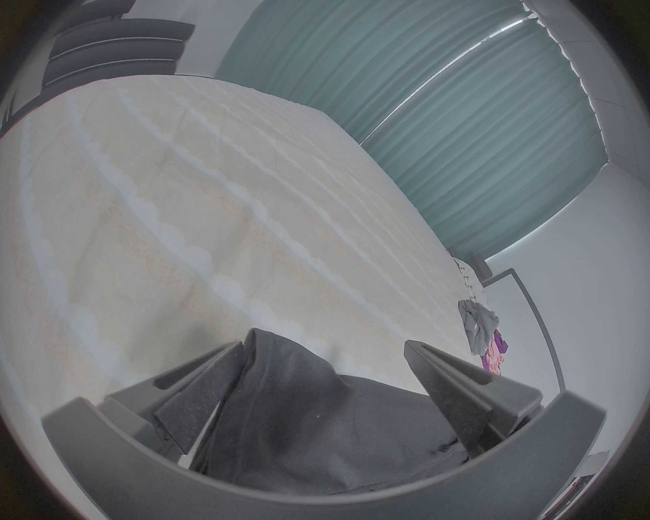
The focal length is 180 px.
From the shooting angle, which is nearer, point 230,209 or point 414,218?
point 230,209

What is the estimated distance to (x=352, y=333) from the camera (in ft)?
0.552

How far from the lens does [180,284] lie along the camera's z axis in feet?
0.297

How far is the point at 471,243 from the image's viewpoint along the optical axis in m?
1.505

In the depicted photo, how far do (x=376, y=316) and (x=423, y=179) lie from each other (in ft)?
5.033

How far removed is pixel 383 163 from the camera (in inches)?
51.94

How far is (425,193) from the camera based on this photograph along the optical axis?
1.355 m

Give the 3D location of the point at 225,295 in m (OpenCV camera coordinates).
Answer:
(-0.068, 0.024, 0.109)

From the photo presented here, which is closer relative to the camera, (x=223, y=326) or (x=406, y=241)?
(x=223, y=326)

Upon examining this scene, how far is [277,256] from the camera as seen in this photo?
15.5 centimetres

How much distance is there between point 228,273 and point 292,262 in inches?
2.41

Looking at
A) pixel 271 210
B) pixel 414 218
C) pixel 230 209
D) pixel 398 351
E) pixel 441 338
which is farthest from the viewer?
pixel 414 218

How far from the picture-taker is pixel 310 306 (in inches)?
6.01

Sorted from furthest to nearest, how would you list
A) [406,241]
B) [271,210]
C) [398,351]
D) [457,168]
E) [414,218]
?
[457,168] > [414,218] > [406,241] > [398,351] > [271,210]

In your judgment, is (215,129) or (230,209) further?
(215,129)

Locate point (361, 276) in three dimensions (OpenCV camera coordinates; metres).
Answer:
(0.049, 0.020, 0.229)

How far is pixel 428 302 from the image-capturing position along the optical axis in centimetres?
35.4

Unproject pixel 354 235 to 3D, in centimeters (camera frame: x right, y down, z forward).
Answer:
(4.8, -4.0, 27.2)

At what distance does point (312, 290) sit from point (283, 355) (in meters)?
0.070

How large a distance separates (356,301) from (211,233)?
0.161 m

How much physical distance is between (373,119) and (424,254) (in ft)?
4.084

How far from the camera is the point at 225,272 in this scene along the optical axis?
0.116 meters

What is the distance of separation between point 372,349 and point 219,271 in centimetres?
16.6
